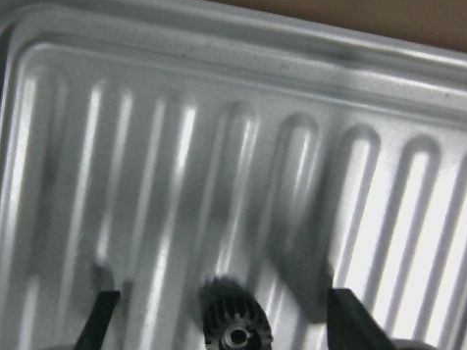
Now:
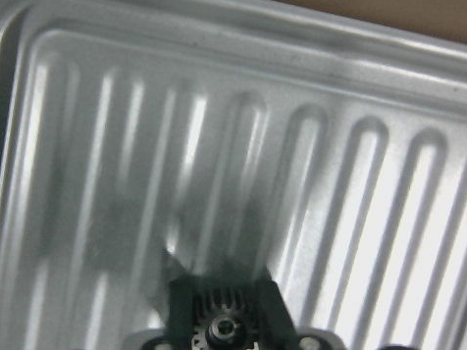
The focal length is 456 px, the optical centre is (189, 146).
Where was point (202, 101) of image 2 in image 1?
[192, 112]
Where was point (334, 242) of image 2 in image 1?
[327, 252]
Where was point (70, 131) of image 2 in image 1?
[59, 144]
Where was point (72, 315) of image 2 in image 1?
[64, 329]
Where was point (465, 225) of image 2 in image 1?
[460, 232]
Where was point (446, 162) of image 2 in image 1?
[440, 169]
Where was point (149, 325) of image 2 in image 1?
[142, 338]
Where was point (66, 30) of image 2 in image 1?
[54, 43]
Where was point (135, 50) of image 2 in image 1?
[124, 62]
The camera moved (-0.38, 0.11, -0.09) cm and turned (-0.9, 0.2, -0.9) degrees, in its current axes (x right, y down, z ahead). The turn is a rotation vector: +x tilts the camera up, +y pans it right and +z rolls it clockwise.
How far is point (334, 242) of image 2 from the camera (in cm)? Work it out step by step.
Same point in image 1: (327, 252)
Lens distortion: small
Without the rotation = (327, 252) rotated by (0.9, -0.2, 0.9) degrees = (323, 246)
Parallax in x = 323 - 334 = -11 px
Pixels from centre = 323 - 189 = 134 px
Depth = (focal length * move right - pixels from centre * move ahead) / parallax = (456 * (-0.38) - 134 * (-0.09)) / (-11) = (-173.28 - (-12.06)) / (-11) = -161.22 / (-11) = 14.7 cm
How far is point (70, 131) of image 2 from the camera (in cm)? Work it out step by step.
Same point in image 1: (59, 144)
Lens distortion: small
Without the rotation = (59, 144) rotated by (0.9, -0.2, 0.9) degrees = (57, 135)
Parallax in x = 57 - 70 = -13 px
Pixels from centre = 57 - 189 = -132 px
Depth = (focal length * move right - pixels from centre * move ahead) / parallax = (456 * (-0.38) - (-132) * (-0.09)) / (-13) = (-173.28 - 11.88) / (-13) = -185.16 / (-13) = 14.2 cm
